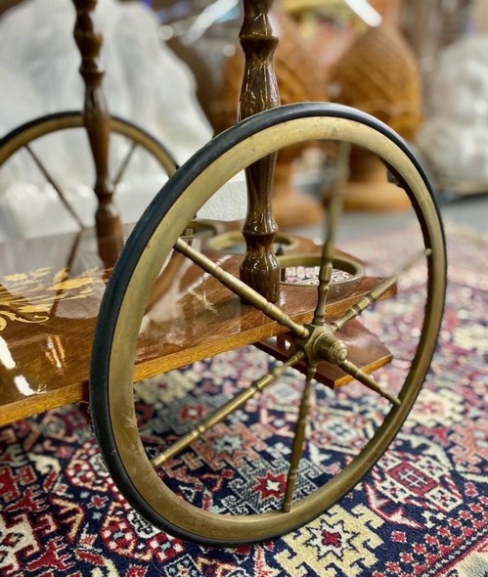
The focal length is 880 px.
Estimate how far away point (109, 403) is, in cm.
58.9
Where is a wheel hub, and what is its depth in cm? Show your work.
Pixel: (323, 345)
Opposite edges: (297, 339), (346, 358)
Size in pixels = √((346 - 297)² + (358 - 339)²) = 53 px
Real size ≈ 4.1 cm
Depth = focal length · real size / size in pixels = 880 · 4.1 / 53 = 68.1 cm
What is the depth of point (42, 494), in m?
0.795
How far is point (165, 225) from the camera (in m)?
0.584
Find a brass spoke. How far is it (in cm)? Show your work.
Pixel: (332, 232)
Opposite edges: (318, 324), (343, 142)
Size in pixels = √((343 - 318)² + (324 - 142)²) = 184 px
Real size ≈ 13.1 cm
Depth = focal length · real size / size in pixels = 880 · 13.1 / 184 = 62.7 cm
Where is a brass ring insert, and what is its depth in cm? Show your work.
Pixel: (240, 243)
Opposite edges: (208, 243), (298, 242)
Size in pixels = √((298 - 208)² + (243 - 242)²) = 90 px
Real size ≈ 9.9 cm
Depth = focal length · real size / size in pixels = 880 · 9.9 / 90 = 96.8 cm
